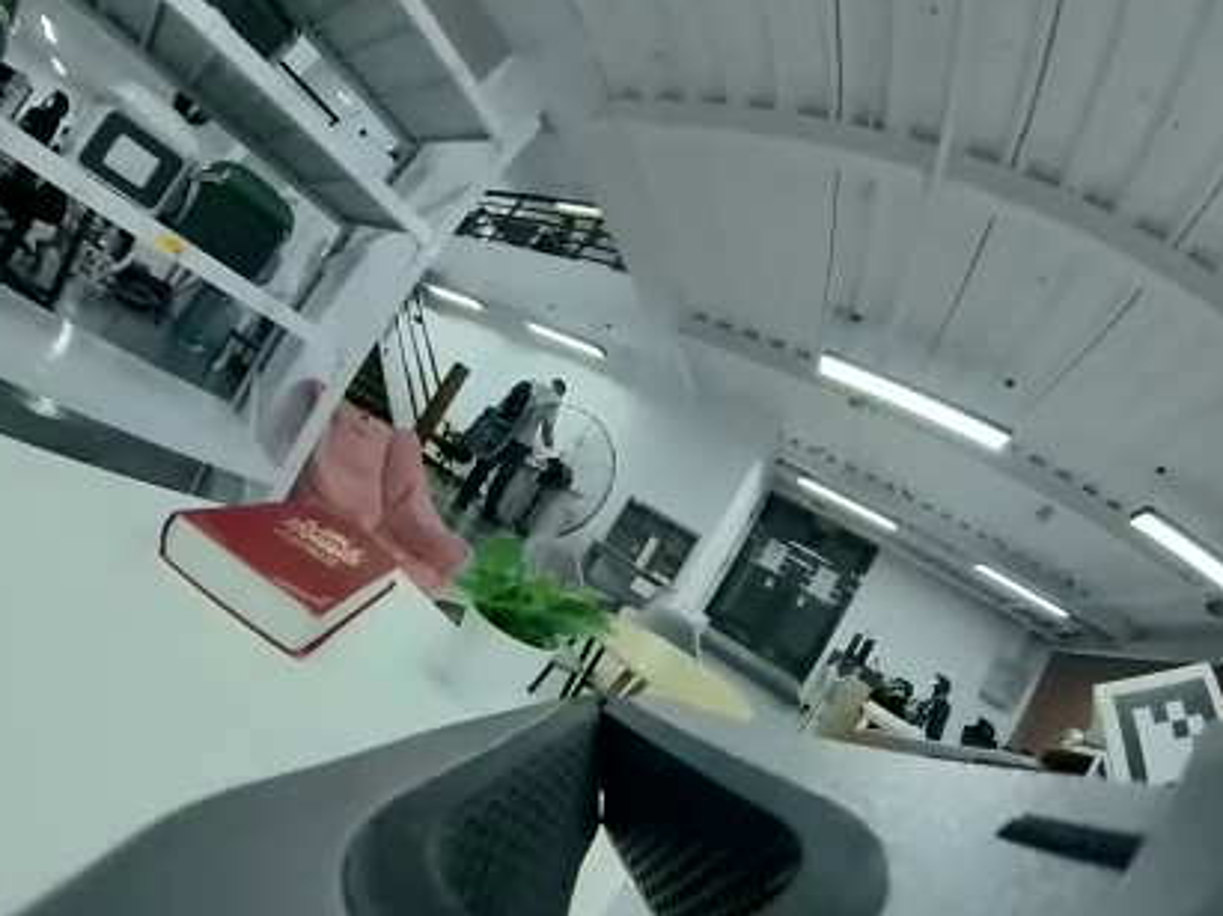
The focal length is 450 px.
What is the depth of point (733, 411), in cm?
441.5
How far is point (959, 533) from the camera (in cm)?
384.2
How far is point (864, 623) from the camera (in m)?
4.34
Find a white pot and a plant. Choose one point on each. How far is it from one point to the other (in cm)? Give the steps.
White pot: at (486, 667), depth ≈ 42.0 cm
Plant: at (528, 605), depth ≈ 42.7 cm
Offset in the image plane ≈ 7.7 cm
Depth offset = 42.7 − 42.0 = 0.7 cm
Straight-line distance = √(offset in the image plane² + depth offset²) = √(7.7² + 0.7²) = 7.7 cm
